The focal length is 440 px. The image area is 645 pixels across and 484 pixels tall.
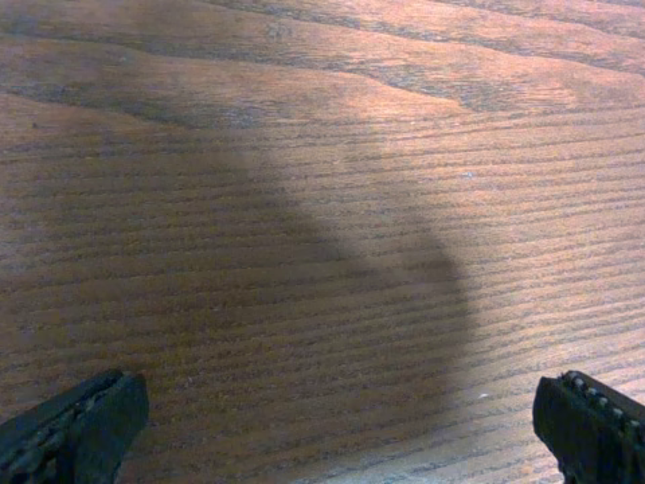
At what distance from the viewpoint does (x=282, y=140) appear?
11.9 cm

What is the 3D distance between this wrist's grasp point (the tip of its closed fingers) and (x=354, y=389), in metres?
0.018

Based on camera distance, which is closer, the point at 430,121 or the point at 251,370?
the point at 251,370

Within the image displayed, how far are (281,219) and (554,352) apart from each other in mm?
89

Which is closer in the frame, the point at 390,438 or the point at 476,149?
the point at 390,438

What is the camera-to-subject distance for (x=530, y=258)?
130 mm

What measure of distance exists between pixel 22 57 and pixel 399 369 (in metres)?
0.122

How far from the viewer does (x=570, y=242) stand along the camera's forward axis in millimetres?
134

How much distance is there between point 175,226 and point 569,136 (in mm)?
126

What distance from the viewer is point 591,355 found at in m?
0.129

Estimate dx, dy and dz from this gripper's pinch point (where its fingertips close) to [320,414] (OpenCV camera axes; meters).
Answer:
(-0.004, 0.009, 0.014)

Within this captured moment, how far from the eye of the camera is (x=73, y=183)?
0.106 meters

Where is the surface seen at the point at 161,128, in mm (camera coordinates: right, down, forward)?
(-41, -29, 112)

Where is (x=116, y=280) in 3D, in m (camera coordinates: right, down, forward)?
(-0.048, 0.009, 0.104)

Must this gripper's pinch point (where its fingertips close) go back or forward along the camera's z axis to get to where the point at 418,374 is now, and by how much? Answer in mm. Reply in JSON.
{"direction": "forward", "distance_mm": 21}

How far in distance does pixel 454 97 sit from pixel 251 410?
10.7 cm

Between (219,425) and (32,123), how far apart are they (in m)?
0.084

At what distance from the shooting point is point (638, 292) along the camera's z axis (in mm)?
137

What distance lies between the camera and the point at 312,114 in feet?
0.400

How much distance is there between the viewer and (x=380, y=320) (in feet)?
0.382

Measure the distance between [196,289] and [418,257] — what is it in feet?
0.196

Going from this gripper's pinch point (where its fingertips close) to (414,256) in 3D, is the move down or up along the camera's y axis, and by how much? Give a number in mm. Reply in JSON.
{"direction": "up", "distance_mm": 30}

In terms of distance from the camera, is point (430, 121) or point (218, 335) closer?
point (218, 335)

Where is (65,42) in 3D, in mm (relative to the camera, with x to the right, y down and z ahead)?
(-64, -50, 111)

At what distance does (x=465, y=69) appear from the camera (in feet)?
0.447
